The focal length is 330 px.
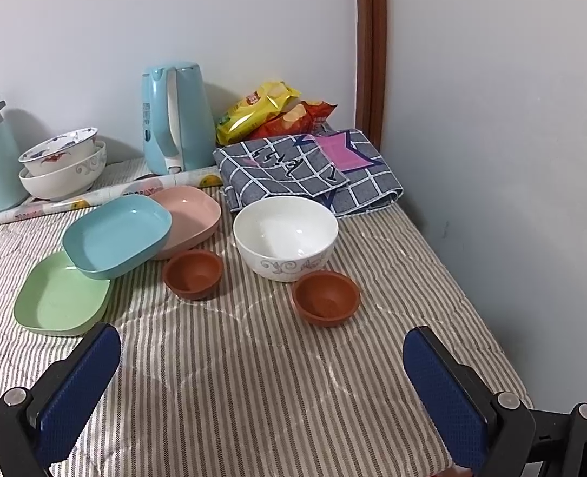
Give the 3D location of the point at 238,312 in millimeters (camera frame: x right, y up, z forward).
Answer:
(-61, -83, 362)

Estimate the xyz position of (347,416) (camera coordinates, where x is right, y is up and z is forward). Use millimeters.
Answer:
(52, -162, 271)

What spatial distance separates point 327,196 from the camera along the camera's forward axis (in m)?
0.514

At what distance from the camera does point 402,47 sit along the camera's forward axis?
57.8 centimetres

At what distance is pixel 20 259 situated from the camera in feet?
1.359

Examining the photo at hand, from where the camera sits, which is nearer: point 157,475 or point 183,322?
point 157,475

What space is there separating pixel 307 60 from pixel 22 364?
0.766 m

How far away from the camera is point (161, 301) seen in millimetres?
371

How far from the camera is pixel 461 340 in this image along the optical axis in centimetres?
33.0

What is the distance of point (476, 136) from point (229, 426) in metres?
0.514

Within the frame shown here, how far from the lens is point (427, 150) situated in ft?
1.972

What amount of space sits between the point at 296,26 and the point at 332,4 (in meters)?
0.103

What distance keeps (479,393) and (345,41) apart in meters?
0.772

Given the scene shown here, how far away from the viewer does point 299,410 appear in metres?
0.275

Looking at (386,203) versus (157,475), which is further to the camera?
(386,203)

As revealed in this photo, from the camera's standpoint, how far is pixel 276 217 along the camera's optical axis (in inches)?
17.18

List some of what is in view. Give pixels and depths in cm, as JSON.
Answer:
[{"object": "pink plate", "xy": [190, 214], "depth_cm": 50.8}, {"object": "white bowl", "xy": [285, 235], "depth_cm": 43.2}, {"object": "folded checked cloth", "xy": [310, 167], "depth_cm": 53.6}, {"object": "blue plate", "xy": [118, 233], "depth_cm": 40.7}, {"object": "green plate", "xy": [60, 292], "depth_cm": 36.4}, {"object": "blue kettle", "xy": [174, 119], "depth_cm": 51.9}]

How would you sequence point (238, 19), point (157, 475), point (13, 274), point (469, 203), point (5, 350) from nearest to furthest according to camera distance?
1. point (157, 475)
2. point (5, 350)
3. point (13, 274)
4. point (469, 203)
5. point (238, 19)
